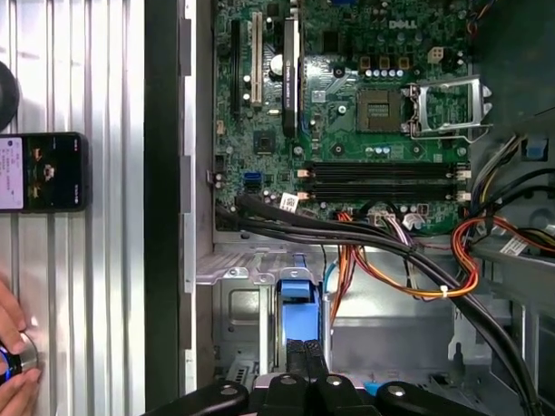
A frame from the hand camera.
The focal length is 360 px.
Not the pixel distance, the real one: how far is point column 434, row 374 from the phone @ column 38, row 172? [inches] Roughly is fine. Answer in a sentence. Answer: It comes to 18 inches.
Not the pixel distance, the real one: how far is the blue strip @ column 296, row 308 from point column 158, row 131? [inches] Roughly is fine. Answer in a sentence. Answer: It comes to 5 inches.
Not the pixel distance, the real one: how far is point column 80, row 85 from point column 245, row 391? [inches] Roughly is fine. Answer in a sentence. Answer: It comes to 15 inches.
